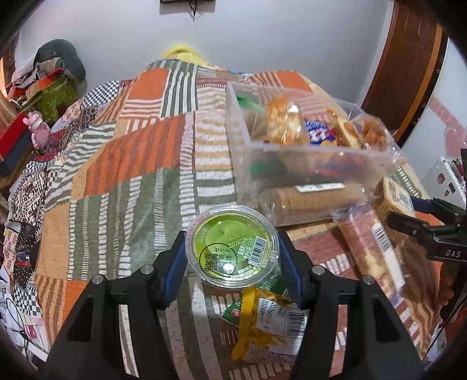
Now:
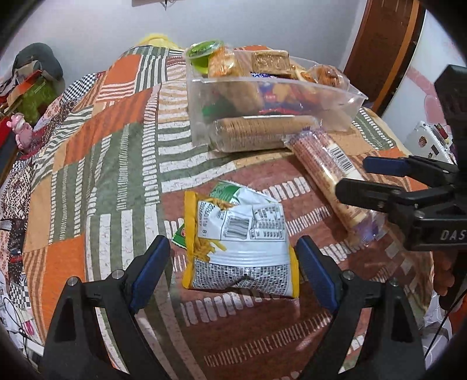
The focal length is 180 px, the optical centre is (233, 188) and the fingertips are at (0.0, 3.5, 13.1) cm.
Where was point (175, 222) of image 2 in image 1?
[223, 298]
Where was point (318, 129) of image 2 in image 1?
[366, 205]
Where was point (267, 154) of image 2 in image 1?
[314, 226]
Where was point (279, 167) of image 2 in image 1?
[325, 243]
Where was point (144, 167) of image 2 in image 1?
[184, 229]
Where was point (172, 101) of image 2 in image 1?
[209, 140]
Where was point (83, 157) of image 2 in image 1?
[107, 192]
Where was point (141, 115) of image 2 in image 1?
[176, 157]
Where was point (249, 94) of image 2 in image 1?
[305, 159]
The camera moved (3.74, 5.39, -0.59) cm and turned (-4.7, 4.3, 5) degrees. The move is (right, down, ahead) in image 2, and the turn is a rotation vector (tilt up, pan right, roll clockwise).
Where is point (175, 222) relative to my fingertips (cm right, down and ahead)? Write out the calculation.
Same point in image 1: (223, 298)
Lens distortion: too large to triangulate
Estimated depth ≈ 14.2 cm
Right of the camera ≈ -4.8 cm
Down from the camera ≈ 2.8 cm
Offset = (right, down, depth) - fingertips = (-4.8, 2.8, 14.2) - (0.0, 3.5, 13.1) = (-4.8, -0.7, 1.1) cm
Is that point where the fingertips would close? maybe
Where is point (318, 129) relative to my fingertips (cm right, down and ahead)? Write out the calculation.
Same point in image 1: (366, 205)
Lens distortion: too large to triangulate
Estimated depth ≈ 16.3 cm
Right of the camera ≈ 8.7 cm
Down from the camera ≈ -6.1 cm
Offset = (right, down, depth) - fingertips = (8.7, -6.1, 16.3) - (0.0, 3.5, 13.1) = (8.7, -9.6, 3.2) cm
Is that point where the fingertips would close? no
